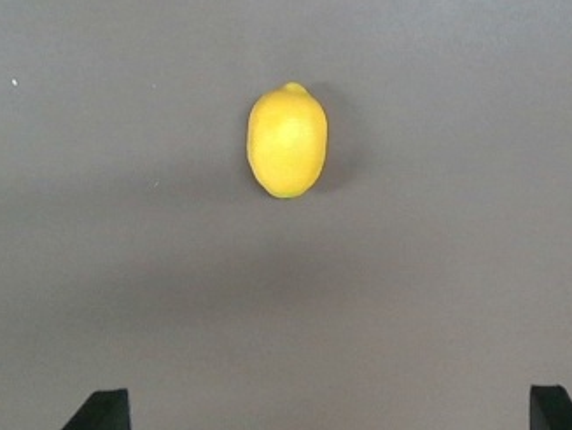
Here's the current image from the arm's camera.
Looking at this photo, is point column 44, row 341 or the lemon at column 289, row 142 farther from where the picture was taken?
That's point column 44, row 341.
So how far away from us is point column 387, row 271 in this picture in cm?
59.2 centimeters from the camera.
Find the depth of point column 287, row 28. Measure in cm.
55.6 centimeters.
